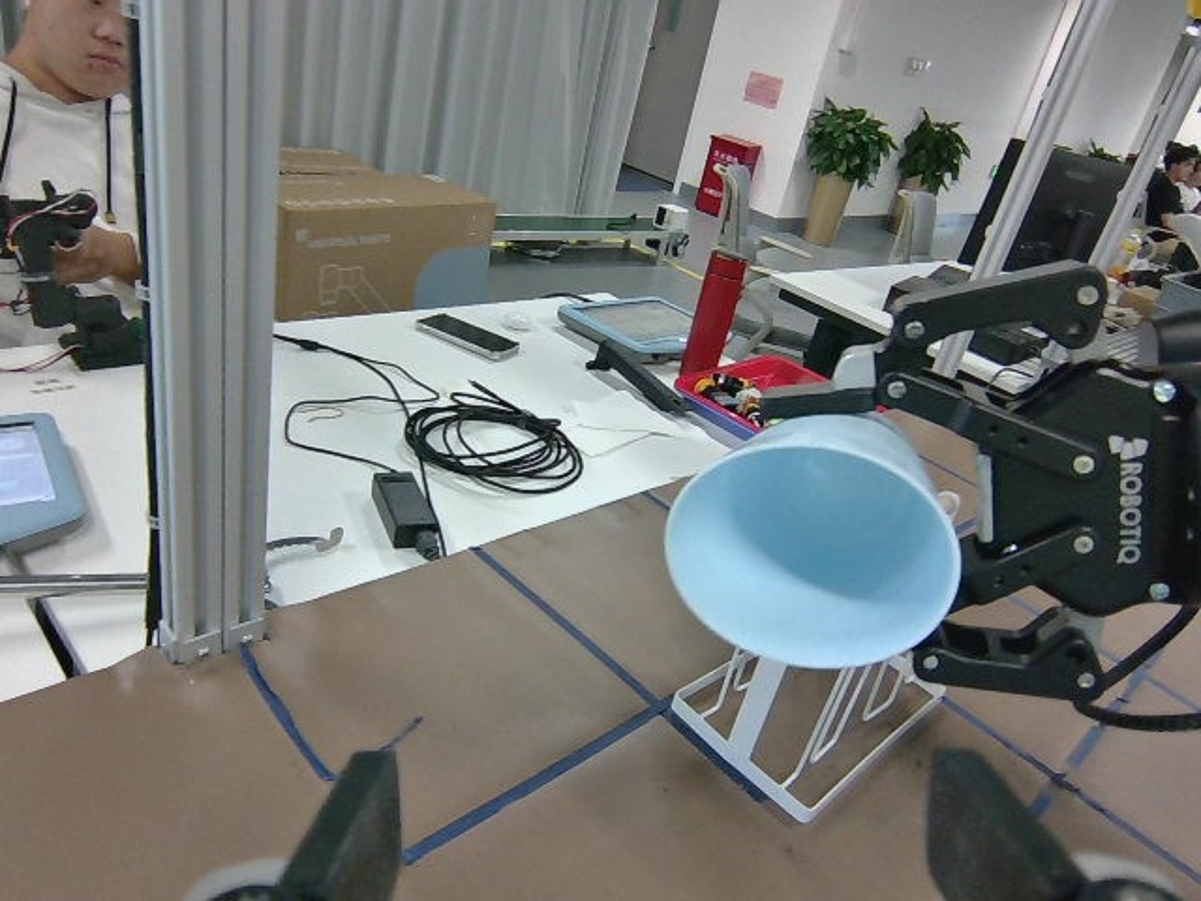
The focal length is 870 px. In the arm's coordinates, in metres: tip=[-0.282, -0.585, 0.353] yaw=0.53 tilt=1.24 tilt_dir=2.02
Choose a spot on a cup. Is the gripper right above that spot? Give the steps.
Cup: pixel (817, 545)
Spot straight below the gripper: below the picture
Gap right in the picture ≈ 0.080 m
Gap up in the picture ≈ 0.166 m
Picture right, in the arm's axes = (cos(yaw), sin(yaw)) = (cos(0.53), sin(0.53)) = (0.863, 0.506)
Picture up, in the arm's axes = (-sin(yaw), cos(yaw)) = (-0.506, 0.863)
Move = gap right · picture right + gap up · picture up = 0.080 · (0.863, 0.506) + 0.166 · (-0.506, 0.863) = (-0.015, 0.184) m
New position = tip + move = (-0.282, -0.585) + (-0.015, 0.184) = (-0.297, -0.401) m
Length of the move = √((-0.015)² + 0.184²) = 0.185 m
Lined up (within 0.02 m)? 0.185 ≥ 0.02, so no
